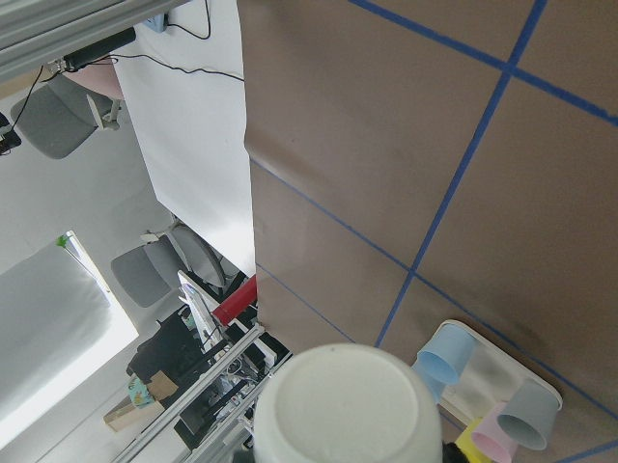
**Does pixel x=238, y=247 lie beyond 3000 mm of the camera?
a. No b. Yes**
a

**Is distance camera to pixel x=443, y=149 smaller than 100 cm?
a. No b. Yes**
b

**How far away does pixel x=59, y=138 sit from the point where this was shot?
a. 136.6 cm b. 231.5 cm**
b

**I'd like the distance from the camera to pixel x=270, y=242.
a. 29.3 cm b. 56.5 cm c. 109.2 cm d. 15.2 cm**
c

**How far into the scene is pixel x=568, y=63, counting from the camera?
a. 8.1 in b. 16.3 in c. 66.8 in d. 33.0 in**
b

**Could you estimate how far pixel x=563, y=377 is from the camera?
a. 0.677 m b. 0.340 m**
a

